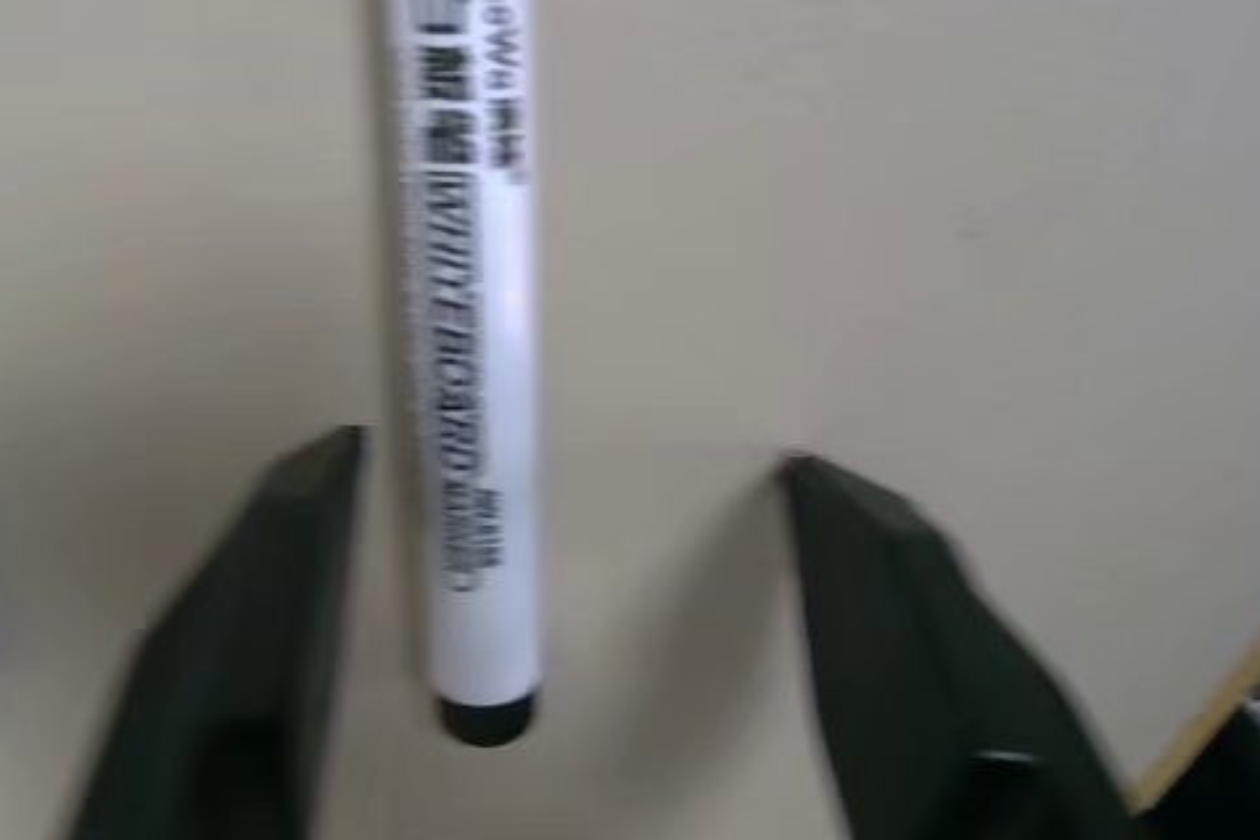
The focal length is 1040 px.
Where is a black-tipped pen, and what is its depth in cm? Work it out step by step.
Pixel: (466, 313)
Endpoints: (400, 266), (535, 263)
Size in pixels = √((535 − 400)² + (266 − 263)²) = 135 px
True size ≈ 1.5 cm
Depth = focal length × true size ÷ size in pixels = 1040 × 1.5 ÷ 135 = 11.6 cm
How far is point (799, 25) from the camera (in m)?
0.111
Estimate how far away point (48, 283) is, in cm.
13.1
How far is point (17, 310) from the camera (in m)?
0.133
